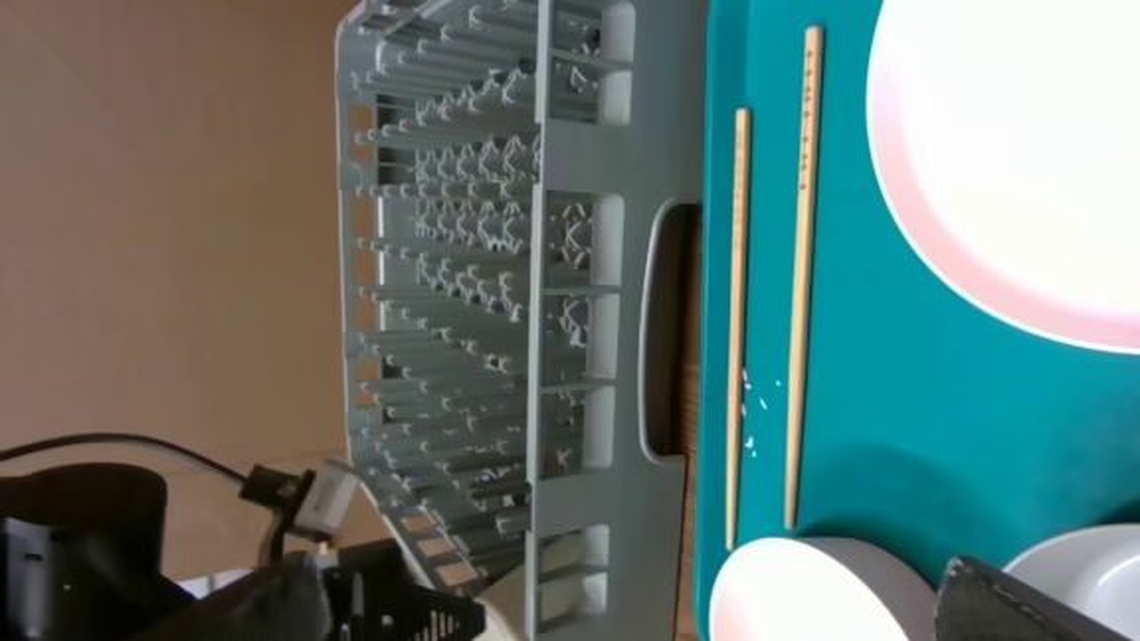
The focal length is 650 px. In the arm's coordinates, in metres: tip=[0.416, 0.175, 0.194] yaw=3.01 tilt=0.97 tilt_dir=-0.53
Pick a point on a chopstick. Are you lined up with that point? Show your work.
Chopstick: pixel (812, 99)
Spot straight below the gripper: (1105, 426)
Gap right in the image ≈ -0.121 m
Gap up in the image ≈ 0.131 m
Image right, in the arm's axes = (cos(yaw), sin(yaw)) = (cos(3.01), sin(3.01)) = (-0.991, 0.131)
Image up, in the arm's axes = (-sin(yaw), cos(yaw)) = (-0.131, -0.991)
Move = gap right × image right + gap up × image up = -0.121 × (-0.991, 0.131) + 0.131 × (-0.131, -0.991) = (0.103, -0.146) m
New position = tip + move = (0.416, 0.175) + (0.103, -0.146) = (0.519, 0.029) m
Length of the move = √(0.103² + (-0.146)²) = 0.179 m
Lined up (within 0.02 m)? 0.179 ≥ 0.02, so no
